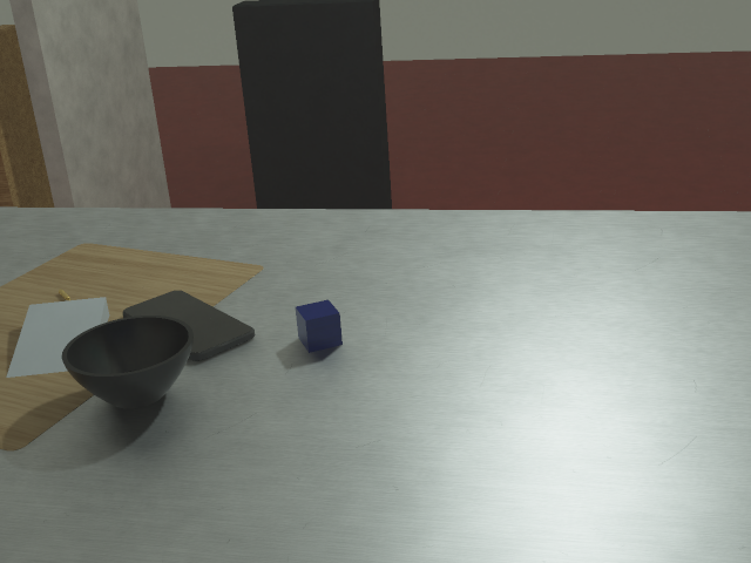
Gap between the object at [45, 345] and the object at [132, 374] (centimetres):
3.9
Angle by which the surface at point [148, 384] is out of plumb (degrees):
28
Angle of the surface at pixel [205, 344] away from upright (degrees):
88
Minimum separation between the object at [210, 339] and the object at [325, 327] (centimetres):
4.2
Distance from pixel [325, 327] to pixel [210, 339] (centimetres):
10.9
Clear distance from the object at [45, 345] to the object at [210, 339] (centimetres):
1.5
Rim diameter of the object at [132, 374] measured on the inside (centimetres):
9.9
